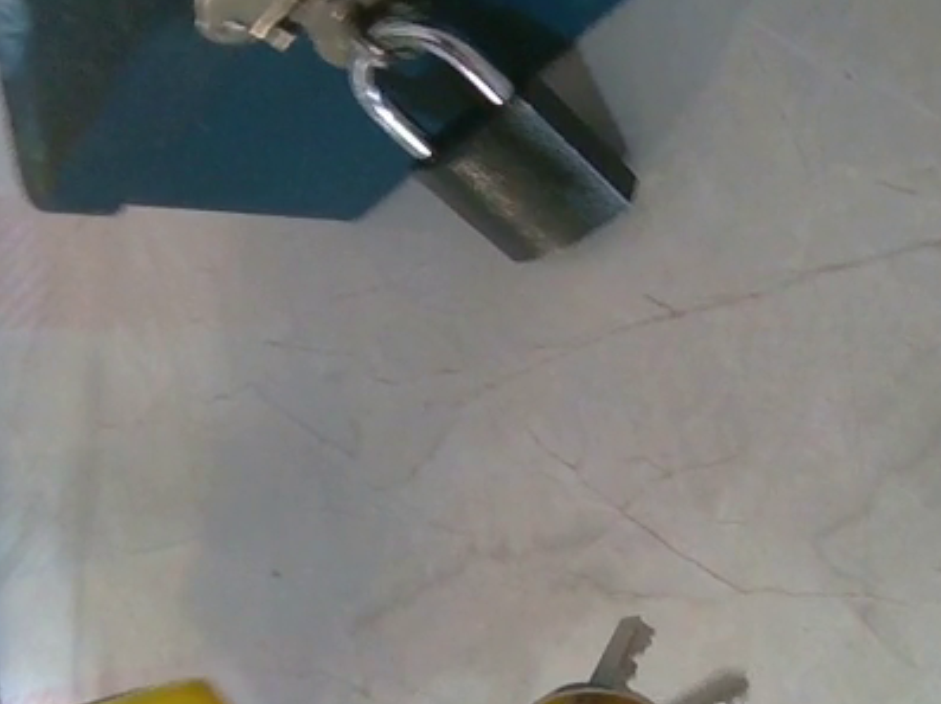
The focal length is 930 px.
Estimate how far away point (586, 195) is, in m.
0.163
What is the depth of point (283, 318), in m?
0.269
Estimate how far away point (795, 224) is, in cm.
14.9
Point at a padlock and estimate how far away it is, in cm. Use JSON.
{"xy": [529, 176], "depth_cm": 16.0}
